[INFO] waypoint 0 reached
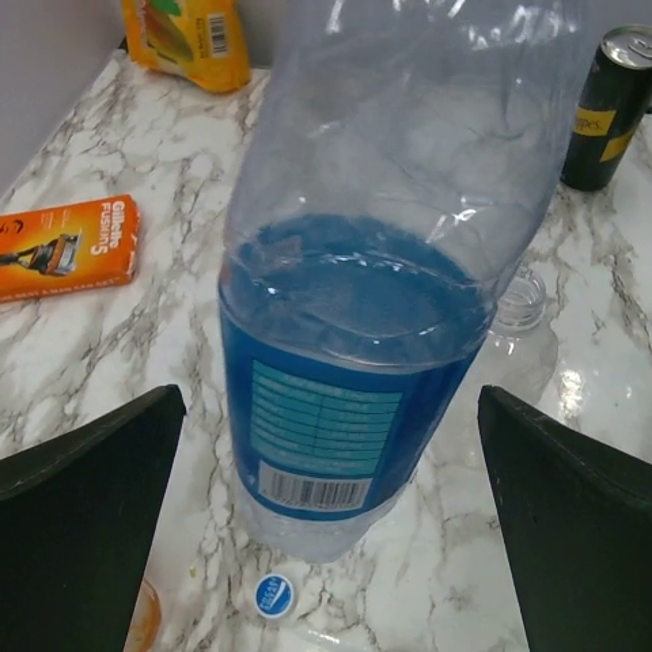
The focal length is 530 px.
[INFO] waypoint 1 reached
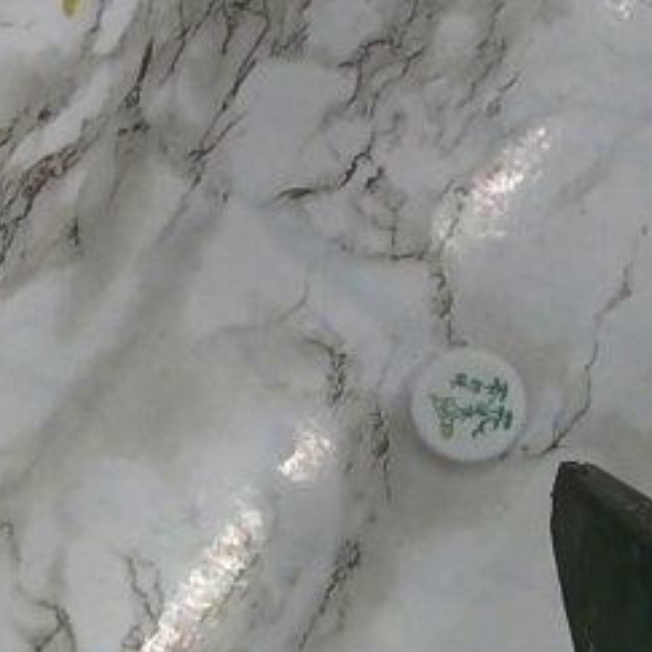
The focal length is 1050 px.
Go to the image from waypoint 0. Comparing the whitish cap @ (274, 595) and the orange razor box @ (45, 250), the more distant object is the orange razor box.
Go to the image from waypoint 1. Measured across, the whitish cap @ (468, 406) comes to 3 centimetres.
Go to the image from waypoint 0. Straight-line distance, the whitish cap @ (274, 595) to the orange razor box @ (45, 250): 40 centimetres.
